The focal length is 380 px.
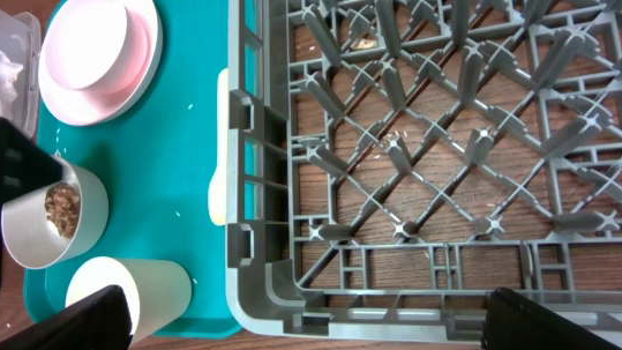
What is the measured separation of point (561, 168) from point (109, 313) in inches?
11.72

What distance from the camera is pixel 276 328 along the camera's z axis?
233 mm

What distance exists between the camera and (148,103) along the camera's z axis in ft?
1.384

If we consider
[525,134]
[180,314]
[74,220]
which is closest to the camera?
[525,134]

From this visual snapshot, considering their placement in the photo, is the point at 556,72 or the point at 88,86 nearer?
the point at 556,72

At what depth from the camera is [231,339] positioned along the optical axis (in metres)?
0.351

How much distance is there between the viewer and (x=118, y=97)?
414 mm

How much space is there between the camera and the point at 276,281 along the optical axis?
0.947ft

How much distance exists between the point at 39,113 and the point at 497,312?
55.4 centimetres

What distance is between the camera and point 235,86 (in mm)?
269

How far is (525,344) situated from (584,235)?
23.6cm

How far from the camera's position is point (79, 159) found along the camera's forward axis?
445 millimetres

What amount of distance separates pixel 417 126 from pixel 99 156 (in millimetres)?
358

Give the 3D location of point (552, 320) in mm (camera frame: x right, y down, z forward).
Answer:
(48, 29, 74)

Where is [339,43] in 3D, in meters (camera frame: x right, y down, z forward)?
(0.027, -0.124, 0.352)

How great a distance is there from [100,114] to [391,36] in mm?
332

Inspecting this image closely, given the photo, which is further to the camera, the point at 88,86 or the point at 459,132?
the point at 88,86

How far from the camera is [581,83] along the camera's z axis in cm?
27.7

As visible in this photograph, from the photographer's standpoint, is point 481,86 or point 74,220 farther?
point 74,220

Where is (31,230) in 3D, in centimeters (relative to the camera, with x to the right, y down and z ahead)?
(-31.4, 6.2, 41.4)

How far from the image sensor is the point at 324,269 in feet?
1.066

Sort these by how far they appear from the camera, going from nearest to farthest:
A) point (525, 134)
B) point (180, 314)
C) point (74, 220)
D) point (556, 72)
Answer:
point (556, 72) → point (525, 134) → point (180, 314) → point (74, 220)

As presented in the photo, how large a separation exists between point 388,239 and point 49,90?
0.440 m
